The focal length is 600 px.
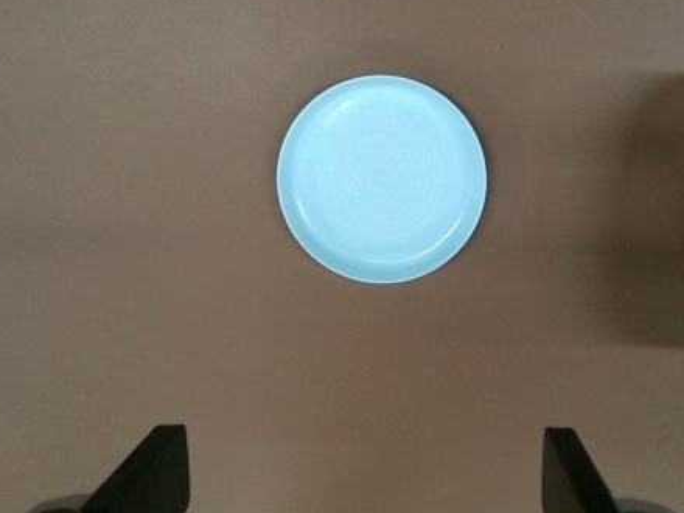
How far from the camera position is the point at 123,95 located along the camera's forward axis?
558mm

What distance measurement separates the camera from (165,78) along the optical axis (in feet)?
1.80

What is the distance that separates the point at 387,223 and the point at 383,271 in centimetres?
4.5

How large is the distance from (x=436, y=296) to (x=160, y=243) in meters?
0.27

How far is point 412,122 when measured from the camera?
52.5cm

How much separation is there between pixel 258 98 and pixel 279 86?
22mm

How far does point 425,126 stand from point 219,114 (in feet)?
0.61

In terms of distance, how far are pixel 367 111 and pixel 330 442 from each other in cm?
33.6

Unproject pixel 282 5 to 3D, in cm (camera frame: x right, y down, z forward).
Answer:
(-5.1, -21.7, 51.9)

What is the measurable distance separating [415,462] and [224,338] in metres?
0.23

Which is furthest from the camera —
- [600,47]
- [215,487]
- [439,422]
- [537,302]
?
[215,487]

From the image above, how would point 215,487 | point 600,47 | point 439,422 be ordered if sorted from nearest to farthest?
point 600,47, point 439,422, point 215,487

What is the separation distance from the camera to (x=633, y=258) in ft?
1.77

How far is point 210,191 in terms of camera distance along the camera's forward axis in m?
0.57

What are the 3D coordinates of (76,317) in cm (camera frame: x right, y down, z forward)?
(-26.0, 6.0, 62.5)

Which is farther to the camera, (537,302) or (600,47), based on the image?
(537,302)

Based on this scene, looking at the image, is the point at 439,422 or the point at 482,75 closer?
the point at 482,75

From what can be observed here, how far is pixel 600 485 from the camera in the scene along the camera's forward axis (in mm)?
120

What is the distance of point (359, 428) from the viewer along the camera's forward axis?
2.037 feet

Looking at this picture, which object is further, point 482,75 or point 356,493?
point 356,493

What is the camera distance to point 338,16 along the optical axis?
0.52 m

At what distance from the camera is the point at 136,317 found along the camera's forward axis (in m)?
0.62

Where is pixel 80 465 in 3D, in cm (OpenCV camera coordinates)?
(-27.5, 22.0, 67.2)
